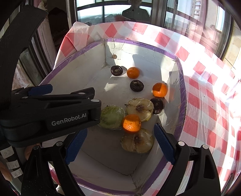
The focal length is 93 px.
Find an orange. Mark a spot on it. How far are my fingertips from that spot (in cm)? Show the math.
Where the fingertips would meet: pixel (121, 125), depth ≈ 12.9 cm
Orange: pixel (131, 123), depth ≈ 16.4 cm
Forward = object depth − fingertip depth = 16.4 − 12.9 = 3.5 cm
Right of the fingertips ≈ 1.9 cm
Down from the fingertips ≈ 0.5 cm
Total distance = √(forward² + right² + down²) = √(3.5² + 1.9² + 0.5²) = 4.0 cm
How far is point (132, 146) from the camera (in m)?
0.159
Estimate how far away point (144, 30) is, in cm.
31.8
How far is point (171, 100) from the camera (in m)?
0.181
